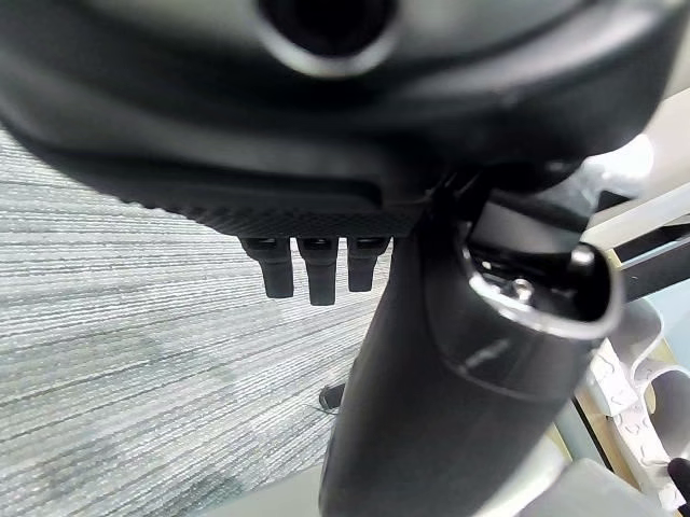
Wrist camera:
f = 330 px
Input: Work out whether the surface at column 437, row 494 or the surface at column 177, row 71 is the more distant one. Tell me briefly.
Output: The farther one is the surface at column 437, row 494.
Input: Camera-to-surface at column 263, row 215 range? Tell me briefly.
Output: That's 7.8 cm.
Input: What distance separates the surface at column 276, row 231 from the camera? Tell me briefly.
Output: Maybe 8.6 cm.
